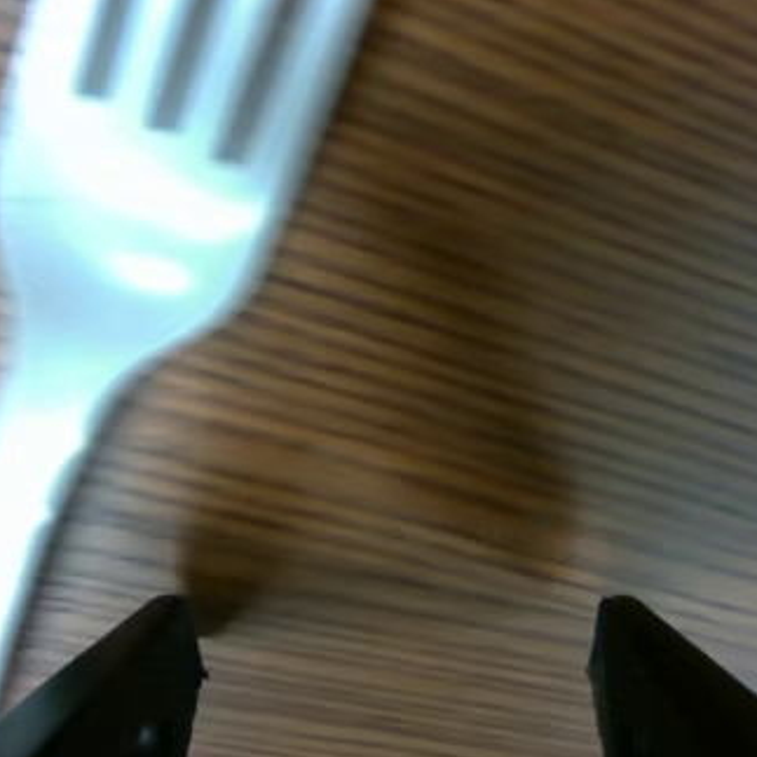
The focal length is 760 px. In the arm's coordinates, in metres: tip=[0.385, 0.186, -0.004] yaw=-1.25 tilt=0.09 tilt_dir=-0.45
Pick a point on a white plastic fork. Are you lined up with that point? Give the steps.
White plastic fork: at (99, 200)
Going straight down, the gripper lands at: (391, 590)
Offset right in the picture: about -0.030 m
Offset up in the picture: about 0.053 m
Picture right, in the arm's axes = (cos(yaw), sin(yaw)) = (cos(-1.25), sin(-1.25)) = (0.315, -0.949)
Picture up, in the arm's axes = (-sin(yaw), cos(yaw)) = (0.949, 0.315)
Move = offset right * picture right + offset up * picture up = -0.030 * (0.315, -0.949) + 0.053 * (0.949, 0.315) = (0.041, 0.045) m
Target = tip + move = (0.385, 0.186) + (0.041, 0.045) = (0.426, 0.231) m
Distance to move = sqrt(0.041^2 + 0.045^2) = 0.061 m
Lined up (within 0.02 m)? 0.061 >= 0.02, so no
